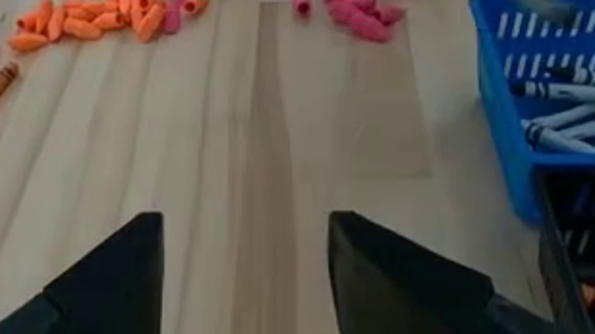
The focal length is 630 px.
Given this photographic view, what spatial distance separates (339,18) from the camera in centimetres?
39.6

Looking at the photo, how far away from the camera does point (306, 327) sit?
267 mm

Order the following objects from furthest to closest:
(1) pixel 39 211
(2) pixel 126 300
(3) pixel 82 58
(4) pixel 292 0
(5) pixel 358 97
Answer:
(4) pixel 292 0 > (3) pixel 82 58 > (5) pixel 358 97 > (1) pixel 39 211 > (2) pixel 126 300

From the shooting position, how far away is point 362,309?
9.4 cm

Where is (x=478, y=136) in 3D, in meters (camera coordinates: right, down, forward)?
(0.090, -0.016, 0.336)

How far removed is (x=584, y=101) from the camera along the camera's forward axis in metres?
0.334

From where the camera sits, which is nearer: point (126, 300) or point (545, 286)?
point (126, 300)

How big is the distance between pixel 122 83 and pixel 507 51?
21.4 cm

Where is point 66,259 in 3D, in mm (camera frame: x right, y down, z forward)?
(-110, 44, 287)

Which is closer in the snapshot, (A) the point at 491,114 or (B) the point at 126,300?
(B) the point at 126,300

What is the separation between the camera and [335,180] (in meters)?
0.317

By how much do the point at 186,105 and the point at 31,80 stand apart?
0.105m

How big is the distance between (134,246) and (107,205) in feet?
0.764

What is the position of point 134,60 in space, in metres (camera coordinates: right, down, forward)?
(-0.103, -0.067, 0.380)

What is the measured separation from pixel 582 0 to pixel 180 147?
8.33 inches

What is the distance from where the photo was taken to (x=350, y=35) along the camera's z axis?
15.41 inches

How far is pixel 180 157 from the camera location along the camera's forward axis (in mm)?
329

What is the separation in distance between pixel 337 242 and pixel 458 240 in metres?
0.203

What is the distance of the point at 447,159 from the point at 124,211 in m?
0.163

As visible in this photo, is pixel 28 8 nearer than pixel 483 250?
No

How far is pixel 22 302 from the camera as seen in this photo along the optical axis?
0.272 metres

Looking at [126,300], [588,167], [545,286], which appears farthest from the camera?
[545,286]

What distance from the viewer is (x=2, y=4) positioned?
16.67 inches
